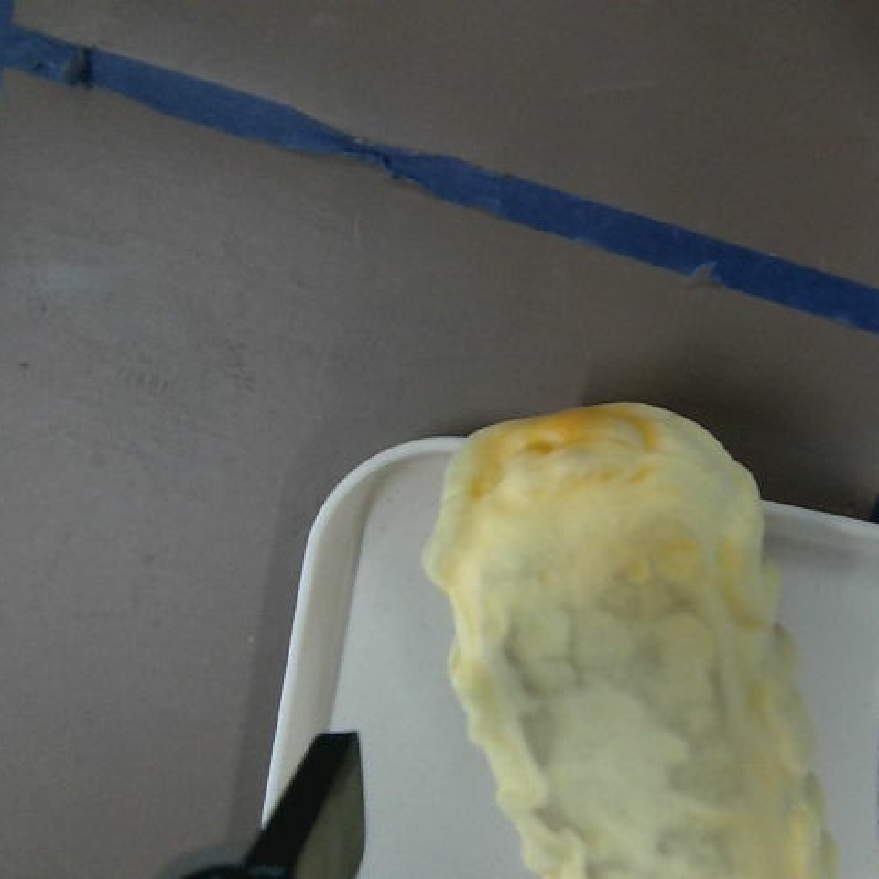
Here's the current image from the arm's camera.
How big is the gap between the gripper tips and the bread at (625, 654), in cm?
1.8 cm
